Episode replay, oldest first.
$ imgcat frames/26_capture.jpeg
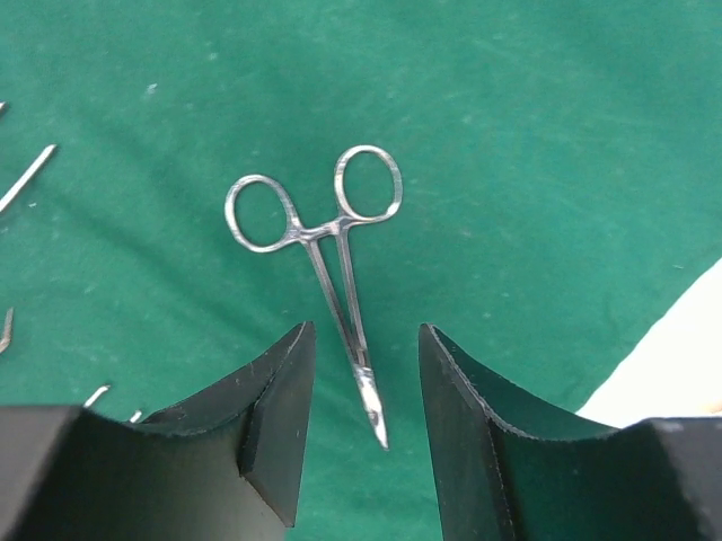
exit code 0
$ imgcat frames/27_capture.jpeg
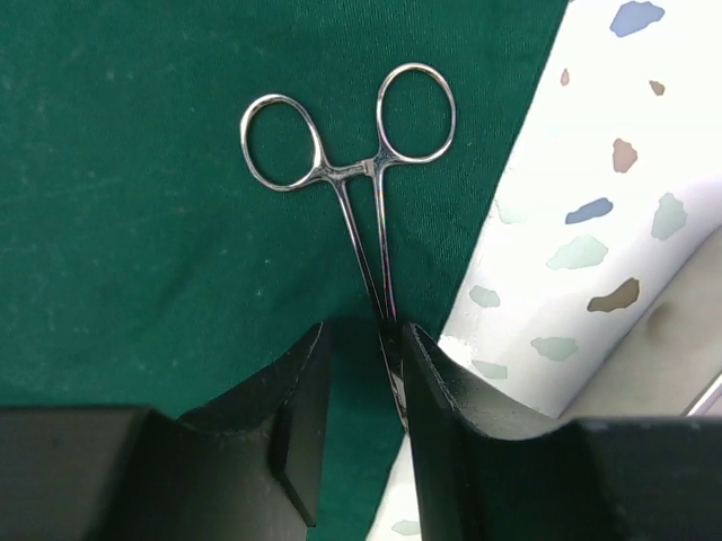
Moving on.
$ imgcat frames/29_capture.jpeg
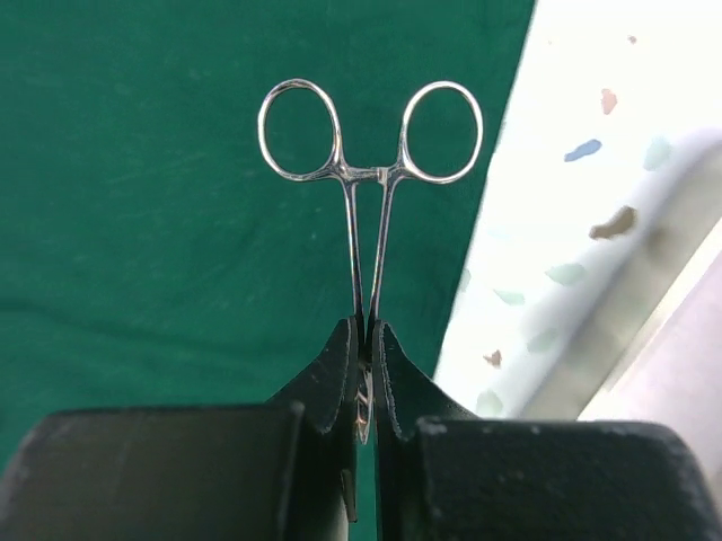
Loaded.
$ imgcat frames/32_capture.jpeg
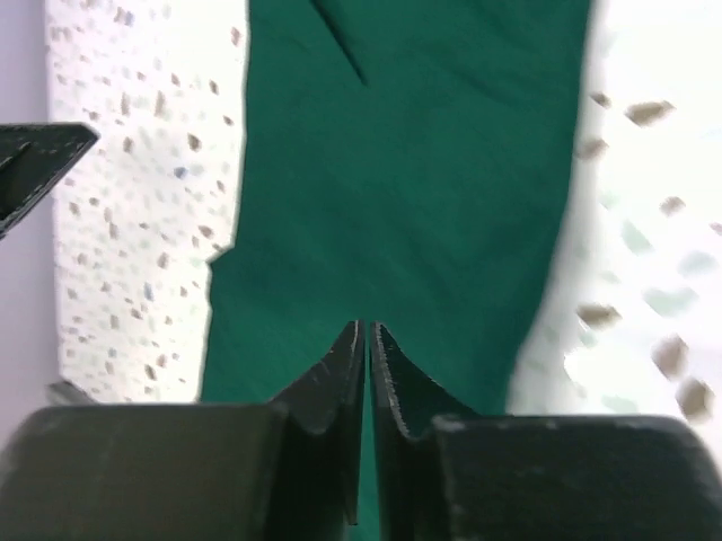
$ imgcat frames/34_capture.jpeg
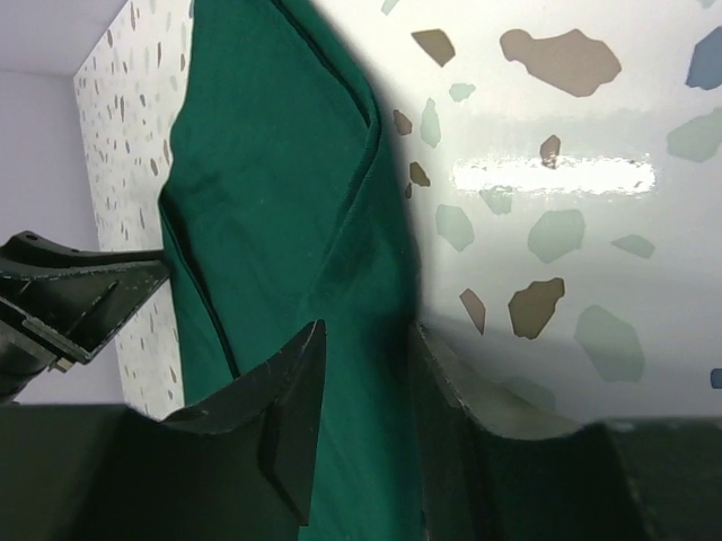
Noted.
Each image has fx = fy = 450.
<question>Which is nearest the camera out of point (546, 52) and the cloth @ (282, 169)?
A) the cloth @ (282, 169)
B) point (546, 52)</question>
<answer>B)</answer>
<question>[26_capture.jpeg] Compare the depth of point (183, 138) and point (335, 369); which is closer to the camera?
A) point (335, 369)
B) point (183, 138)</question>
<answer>B)</answer>
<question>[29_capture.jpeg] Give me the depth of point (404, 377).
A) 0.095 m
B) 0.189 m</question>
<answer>A)</answer>
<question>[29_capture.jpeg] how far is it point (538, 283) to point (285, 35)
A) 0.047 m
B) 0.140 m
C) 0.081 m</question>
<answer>B)</answer>
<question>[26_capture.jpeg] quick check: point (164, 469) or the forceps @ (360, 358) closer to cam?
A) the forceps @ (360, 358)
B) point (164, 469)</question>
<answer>B)</answer>
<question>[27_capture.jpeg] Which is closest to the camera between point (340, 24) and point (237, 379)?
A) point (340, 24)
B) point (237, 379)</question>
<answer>A)</answer>
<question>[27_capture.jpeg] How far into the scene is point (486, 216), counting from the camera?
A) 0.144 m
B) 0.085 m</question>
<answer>A)</answer>
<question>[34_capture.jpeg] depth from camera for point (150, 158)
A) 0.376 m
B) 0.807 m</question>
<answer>A)</answer>
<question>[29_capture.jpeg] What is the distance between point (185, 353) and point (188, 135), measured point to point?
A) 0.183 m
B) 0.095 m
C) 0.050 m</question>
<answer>B)</answer>
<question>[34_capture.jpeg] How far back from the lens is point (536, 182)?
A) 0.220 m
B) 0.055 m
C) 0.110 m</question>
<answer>C)</answer>
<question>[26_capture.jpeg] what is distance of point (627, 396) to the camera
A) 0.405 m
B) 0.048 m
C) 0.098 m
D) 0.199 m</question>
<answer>D)</answer>
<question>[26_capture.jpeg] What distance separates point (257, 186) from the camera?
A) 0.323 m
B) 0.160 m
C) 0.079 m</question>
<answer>B)</answer>
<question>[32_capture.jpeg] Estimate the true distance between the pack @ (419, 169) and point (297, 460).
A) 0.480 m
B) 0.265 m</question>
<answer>B)</answer>
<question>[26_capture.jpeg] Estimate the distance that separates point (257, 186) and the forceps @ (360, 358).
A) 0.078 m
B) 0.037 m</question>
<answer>A)</answer>
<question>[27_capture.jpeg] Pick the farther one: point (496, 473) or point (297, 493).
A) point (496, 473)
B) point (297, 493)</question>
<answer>B)</answer>
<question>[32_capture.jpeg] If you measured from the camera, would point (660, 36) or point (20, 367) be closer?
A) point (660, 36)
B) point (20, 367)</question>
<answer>A)</answer>
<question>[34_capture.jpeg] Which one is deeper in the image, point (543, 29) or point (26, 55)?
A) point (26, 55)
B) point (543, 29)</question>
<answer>A)</answer>
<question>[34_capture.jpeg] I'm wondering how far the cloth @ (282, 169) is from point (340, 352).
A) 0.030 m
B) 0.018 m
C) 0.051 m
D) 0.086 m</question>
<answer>D)</answer>
